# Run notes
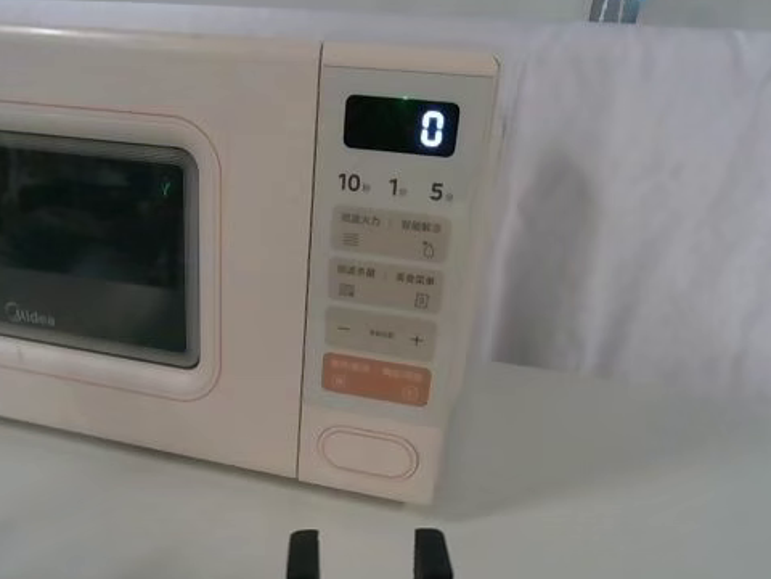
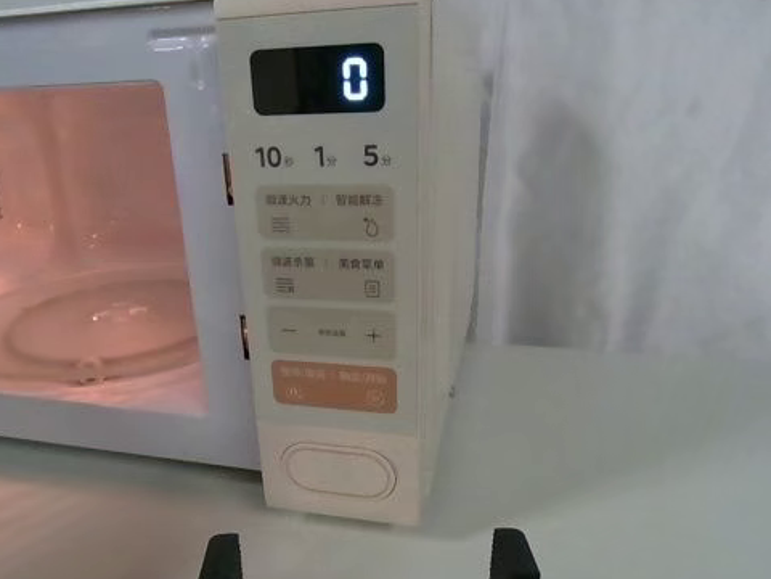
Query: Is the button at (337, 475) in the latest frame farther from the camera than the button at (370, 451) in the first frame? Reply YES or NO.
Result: NO.
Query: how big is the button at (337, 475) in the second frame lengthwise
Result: About 5.6 cm.
